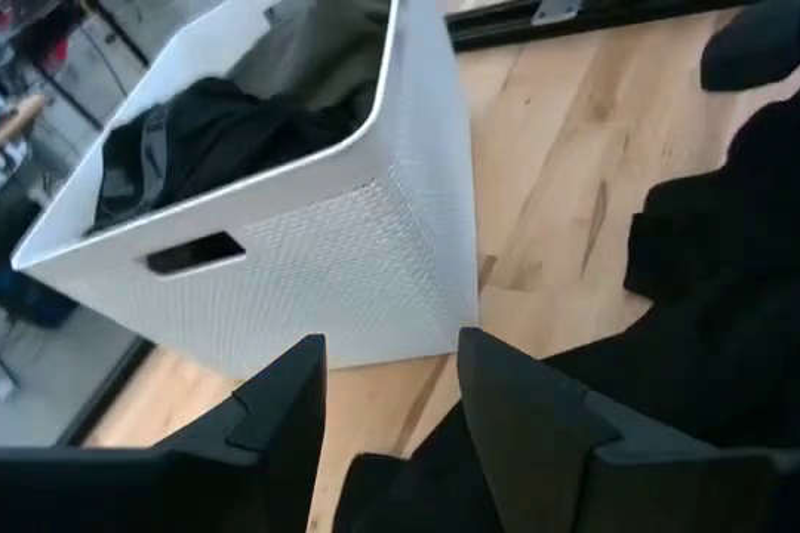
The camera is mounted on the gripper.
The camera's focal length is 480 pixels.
Q: up/down in my cam frame to face the black garment seen at (x=237, y=133)
A: up
Q: gripper pushed 10 cm where it points... still short of the black garment seen at (x=237, y=133)?
A: yep
Q: Is the tool tip left of the black garment seen at (x=237, y=133)?
A: nope
